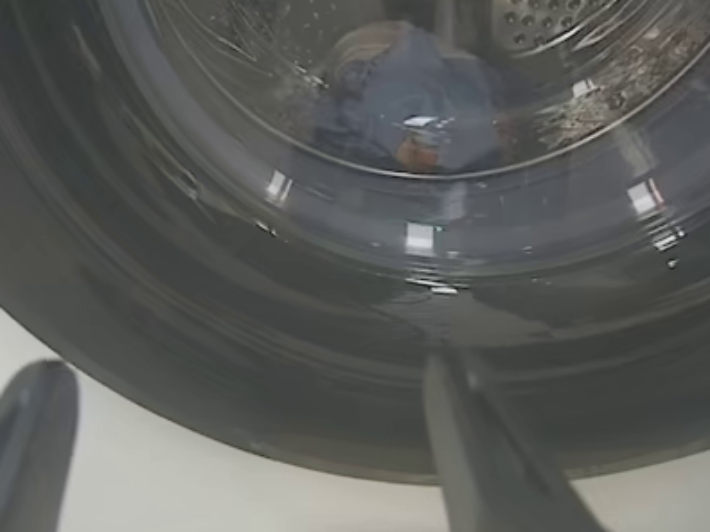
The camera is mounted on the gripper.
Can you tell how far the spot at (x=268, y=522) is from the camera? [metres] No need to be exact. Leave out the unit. 0.46
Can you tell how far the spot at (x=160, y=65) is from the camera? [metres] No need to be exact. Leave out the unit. 0.33
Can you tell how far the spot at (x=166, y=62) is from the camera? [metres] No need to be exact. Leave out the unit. 0.33
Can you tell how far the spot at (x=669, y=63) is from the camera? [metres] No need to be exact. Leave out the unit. 0.36
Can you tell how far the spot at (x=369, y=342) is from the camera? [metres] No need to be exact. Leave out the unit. 0.37
